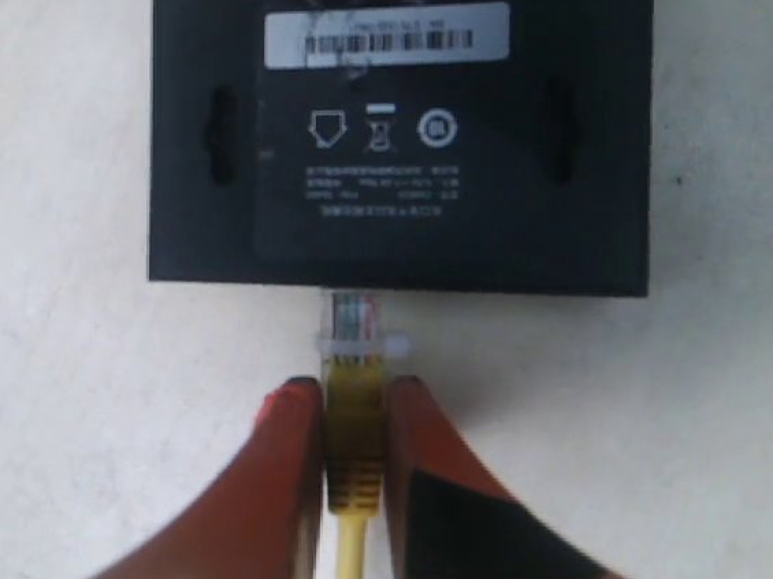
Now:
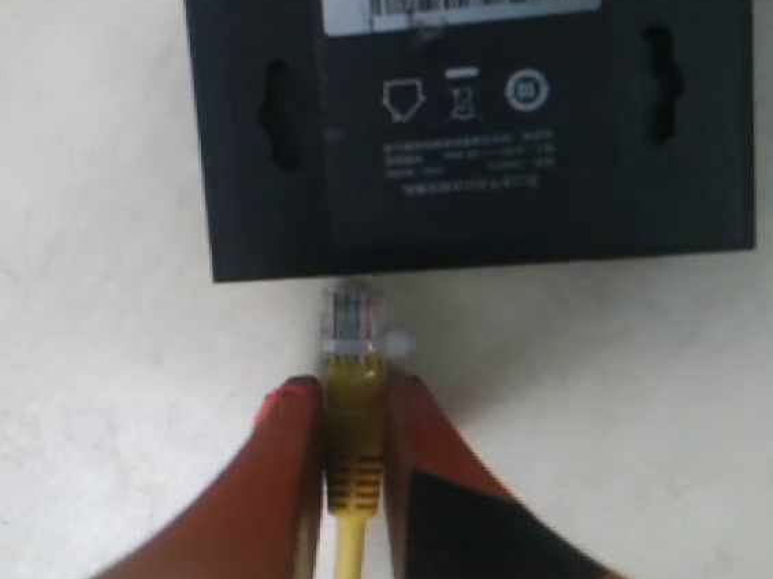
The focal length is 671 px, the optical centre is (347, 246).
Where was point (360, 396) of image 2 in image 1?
moved
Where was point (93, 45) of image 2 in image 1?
[69, 123]
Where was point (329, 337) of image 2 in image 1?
moved
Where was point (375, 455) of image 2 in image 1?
moved
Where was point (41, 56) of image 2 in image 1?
[28, 139]
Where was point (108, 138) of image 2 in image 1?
[88, 201]
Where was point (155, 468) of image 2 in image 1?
[154, 509]
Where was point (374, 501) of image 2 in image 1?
moved
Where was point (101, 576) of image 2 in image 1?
on the gripper
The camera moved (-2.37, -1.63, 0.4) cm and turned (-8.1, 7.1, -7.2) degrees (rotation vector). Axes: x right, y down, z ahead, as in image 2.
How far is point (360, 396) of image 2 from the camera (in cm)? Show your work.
Same point in image 1: it moved, so can't triangulate
Estimated depth ≈ 11.1 cm
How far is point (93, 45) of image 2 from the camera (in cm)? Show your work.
Same point in image 1: (69, 123)
Lens distortion: small
Corrected for the turn = (69, 123) rotated by (8.1, -7.1, 7.2) degrees = (-22, -33)
Disparity in x = -22 − 93 = -115 px
Pixels from centre = -22 − 347 = -369 px
Depth = (focal length × move right − pixels from centre × move ahead) / disparity = (671 × (-2.37) − (-369) × 0.4) / (-115) = (-1590.27 − (-147.6)) / (-115) = -1442.67 / (-115) = 12.5 cm
